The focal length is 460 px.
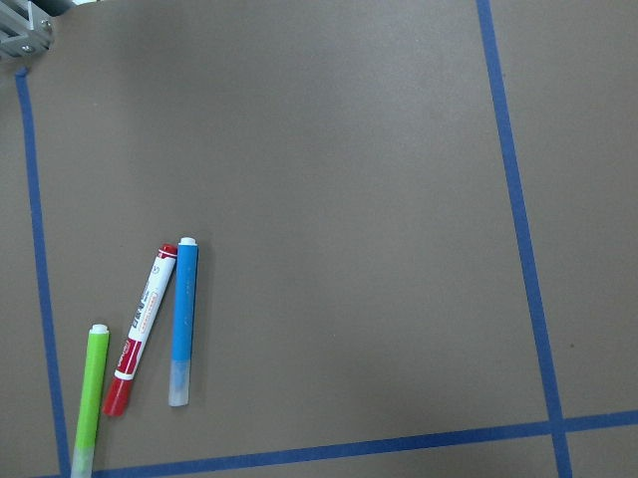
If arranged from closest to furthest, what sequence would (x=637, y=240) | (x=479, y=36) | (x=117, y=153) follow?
1. (x=637, y=240)
2. (x=479, y=36)
3. (x=117, y=153)

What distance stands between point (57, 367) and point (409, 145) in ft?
1.143

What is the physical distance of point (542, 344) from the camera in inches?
13.64

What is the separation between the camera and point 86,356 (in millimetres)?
388

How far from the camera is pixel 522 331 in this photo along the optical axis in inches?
13.73

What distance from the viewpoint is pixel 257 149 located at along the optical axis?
0.382 metres

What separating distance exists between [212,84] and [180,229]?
12.7 cm

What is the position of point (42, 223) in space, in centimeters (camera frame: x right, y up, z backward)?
(-24.1, 1.2, -40.0)

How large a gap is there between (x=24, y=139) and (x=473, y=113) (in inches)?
15.20

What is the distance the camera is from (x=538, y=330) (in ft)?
1.140

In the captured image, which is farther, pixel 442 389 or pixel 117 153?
pixel 117 153

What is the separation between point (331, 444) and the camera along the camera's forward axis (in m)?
0.359

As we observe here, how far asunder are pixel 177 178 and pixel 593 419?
37.5cm

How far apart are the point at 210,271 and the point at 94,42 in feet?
0.756

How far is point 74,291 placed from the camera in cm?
39.3

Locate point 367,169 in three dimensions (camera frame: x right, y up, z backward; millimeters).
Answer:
(39, 55, -371)

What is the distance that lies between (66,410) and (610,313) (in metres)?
0.442

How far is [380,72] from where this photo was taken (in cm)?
37.5

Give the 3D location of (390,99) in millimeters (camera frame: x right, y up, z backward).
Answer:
(58, 112, -372)

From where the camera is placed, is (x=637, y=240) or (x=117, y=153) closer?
(x=637, y=240)

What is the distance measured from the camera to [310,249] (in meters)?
0.372

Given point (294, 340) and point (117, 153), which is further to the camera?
point (117, 153)

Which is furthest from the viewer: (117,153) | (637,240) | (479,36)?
(117,153)
